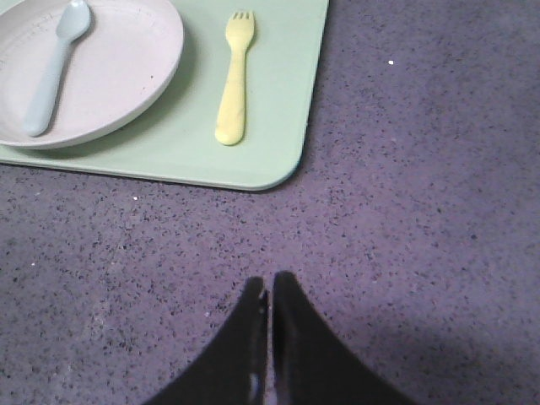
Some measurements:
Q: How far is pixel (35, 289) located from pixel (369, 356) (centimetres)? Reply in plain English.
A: Around 21.8cm.
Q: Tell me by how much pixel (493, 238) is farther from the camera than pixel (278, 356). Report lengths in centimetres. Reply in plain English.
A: 17.3cm, approximately.
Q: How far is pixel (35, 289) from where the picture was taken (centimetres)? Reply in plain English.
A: Close to 27.9cm.
